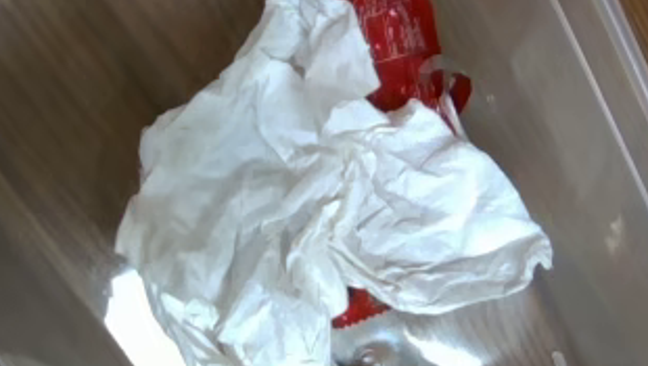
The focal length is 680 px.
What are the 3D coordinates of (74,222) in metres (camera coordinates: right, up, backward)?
(-0.093, -0.015, -0.247)

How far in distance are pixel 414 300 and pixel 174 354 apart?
9.7 centimetres

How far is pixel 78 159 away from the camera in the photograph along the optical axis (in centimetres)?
24.6

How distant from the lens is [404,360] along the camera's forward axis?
28.1 cm

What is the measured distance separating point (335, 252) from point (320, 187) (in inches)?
0.88

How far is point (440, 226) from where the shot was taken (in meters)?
0.24

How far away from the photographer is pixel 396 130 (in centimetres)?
23.1

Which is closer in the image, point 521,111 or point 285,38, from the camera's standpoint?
point 285,38

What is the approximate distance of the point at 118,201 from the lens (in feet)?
0.82

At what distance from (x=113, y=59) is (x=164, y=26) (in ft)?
0.07

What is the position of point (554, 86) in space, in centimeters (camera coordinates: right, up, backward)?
(8.0, 3.3, -24.6)

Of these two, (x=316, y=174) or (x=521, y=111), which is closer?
(x=316, y=174)

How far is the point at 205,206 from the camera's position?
0.22 metres

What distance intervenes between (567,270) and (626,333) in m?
0.04

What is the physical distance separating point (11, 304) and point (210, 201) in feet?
0.30

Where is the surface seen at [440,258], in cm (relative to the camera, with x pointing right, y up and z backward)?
(4.0, -2.7, -23.7)

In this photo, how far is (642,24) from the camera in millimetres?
299

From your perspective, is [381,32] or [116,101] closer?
[381,32]

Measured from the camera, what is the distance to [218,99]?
206 mm

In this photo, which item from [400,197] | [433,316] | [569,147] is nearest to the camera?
[400,197]

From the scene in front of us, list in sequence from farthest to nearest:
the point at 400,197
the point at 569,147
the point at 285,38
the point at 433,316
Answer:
the point at 433,316, the point at 569,147, the point at 400,197, the point at 285,38

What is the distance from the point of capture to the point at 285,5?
20.9 centimetres

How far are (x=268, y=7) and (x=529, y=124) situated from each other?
0.423 feet
